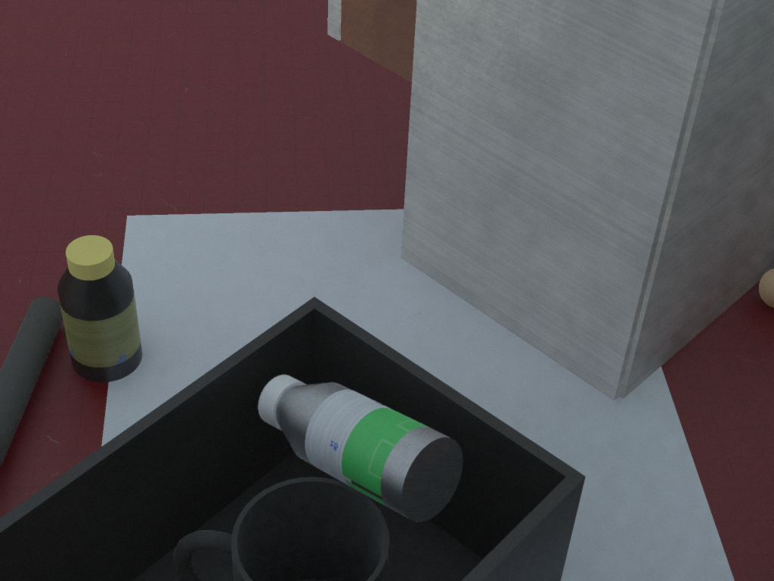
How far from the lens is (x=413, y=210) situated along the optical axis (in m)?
0.910

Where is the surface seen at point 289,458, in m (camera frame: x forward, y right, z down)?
(0.797, -0.063, 0.109)

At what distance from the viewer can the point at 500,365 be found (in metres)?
0.870

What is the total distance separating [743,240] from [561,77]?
216mm

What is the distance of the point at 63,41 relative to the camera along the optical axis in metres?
1.161

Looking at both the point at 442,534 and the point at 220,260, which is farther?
the point at 220,260

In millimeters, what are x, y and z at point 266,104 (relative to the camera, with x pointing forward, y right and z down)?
(1099, -109, -168)

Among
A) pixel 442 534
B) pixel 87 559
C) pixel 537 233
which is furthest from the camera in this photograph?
pixel 537 233

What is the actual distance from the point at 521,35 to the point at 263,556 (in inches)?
13.65

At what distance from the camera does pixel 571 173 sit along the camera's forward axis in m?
0.772

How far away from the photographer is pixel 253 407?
28.88 inches

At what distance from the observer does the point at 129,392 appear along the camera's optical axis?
83.7 centimetres

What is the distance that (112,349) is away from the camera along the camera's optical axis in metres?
0.824

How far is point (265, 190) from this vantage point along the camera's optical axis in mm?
1008

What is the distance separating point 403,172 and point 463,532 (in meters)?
0.382

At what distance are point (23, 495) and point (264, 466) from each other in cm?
15.3

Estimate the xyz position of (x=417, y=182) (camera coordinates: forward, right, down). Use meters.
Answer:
(0.890, 0.022, -0.079)

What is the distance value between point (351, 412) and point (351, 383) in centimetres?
9.8

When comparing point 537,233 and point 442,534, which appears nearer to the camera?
point 442,534

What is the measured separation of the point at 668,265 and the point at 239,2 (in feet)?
2.029

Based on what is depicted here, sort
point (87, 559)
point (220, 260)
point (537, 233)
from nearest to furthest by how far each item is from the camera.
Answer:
point (87, 559) → point (537, 233) → point (220, 260)

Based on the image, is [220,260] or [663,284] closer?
[663,284]

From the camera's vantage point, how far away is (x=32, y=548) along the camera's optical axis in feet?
2.075
